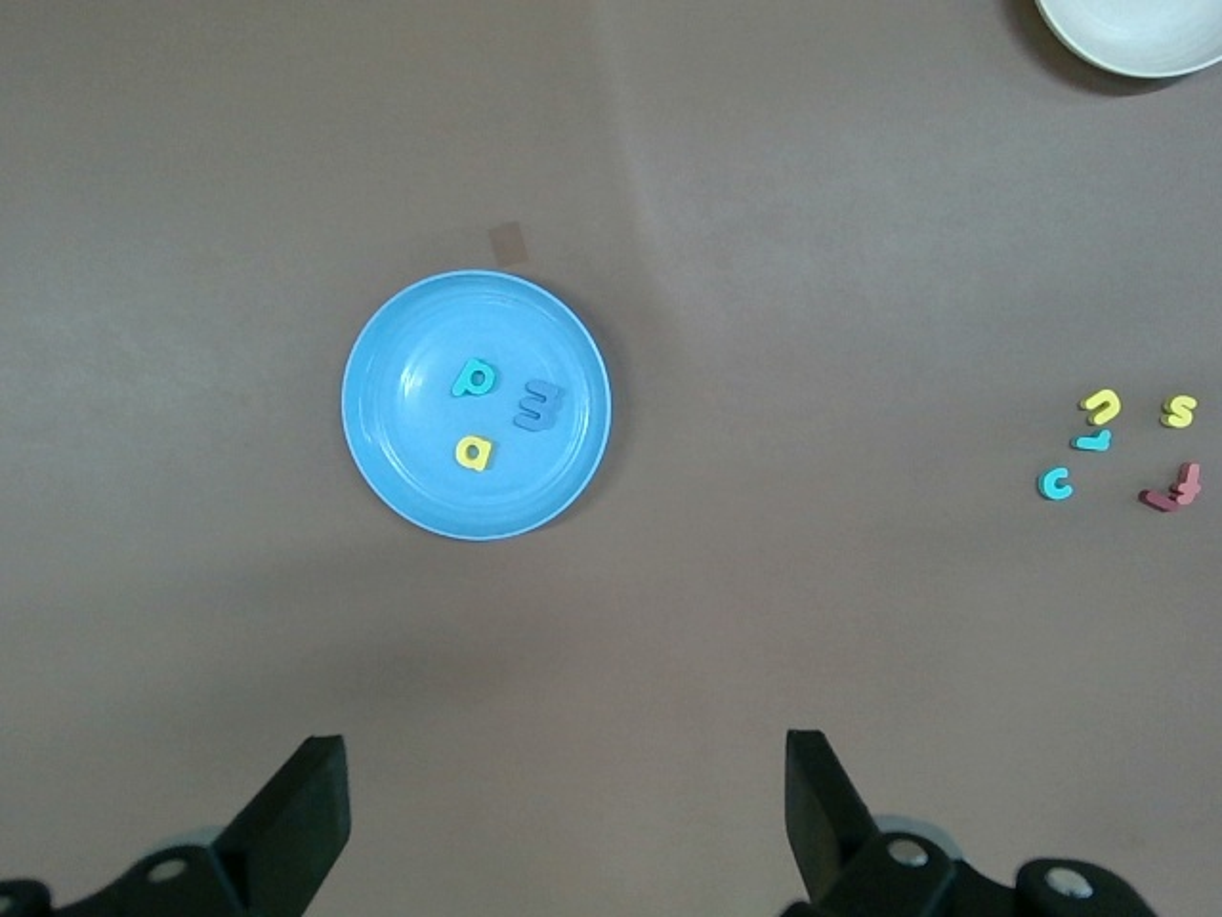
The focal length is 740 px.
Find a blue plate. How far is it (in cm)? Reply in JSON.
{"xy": [411, 476], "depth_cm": 56.6}
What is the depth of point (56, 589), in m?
0.58
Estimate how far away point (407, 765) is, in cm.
60.2
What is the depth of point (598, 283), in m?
0.56
